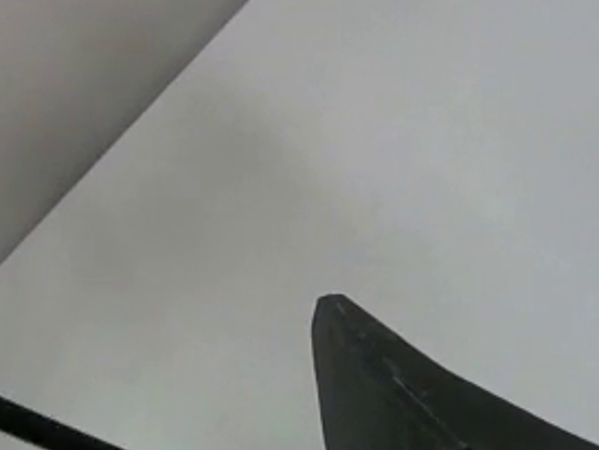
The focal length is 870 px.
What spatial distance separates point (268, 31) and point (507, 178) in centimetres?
25.4

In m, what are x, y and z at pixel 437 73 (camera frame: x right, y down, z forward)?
(0.082, -0.092, 0.543)

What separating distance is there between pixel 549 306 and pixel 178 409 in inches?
8.73

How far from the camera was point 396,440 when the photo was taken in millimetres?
101

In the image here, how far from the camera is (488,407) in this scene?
9.9 centimetres

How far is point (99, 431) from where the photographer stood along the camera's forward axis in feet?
1.790

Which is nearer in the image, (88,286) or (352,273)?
(352,273)

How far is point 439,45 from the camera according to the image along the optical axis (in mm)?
554

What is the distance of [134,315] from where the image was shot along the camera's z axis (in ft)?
1.911

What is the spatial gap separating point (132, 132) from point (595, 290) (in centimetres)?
39.6

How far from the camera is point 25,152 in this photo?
2.453ft

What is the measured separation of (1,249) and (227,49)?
0.296 meters

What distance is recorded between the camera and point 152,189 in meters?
0.640

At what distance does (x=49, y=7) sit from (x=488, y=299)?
0.441 m

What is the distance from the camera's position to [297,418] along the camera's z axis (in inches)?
18.63

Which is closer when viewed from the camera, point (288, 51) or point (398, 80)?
point (398, 80)

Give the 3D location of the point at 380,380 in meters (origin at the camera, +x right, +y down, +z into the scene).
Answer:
(0.009, 0.019, 0.107)

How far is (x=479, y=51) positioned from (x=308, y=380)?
0.720 ft

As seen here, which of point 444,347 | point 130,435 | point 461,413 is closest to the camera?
point 461,413

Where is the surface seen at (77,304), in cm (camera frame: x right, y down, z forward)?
(-16.2, 5.8, 62.0)

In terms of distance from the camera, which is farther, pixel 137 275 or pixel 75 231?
pixel 75 231

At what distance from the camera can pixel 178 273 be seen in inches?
22.82

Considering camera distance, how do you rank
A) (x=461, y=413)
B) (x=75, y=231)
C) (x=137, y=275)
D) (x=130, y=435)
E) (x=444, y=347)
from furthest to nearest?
1. (x=75, y=231)
2. (x=137, y=275)
3. (x=130, y=435)
4. (x=444, y=347)
5. (x=461, y=413)
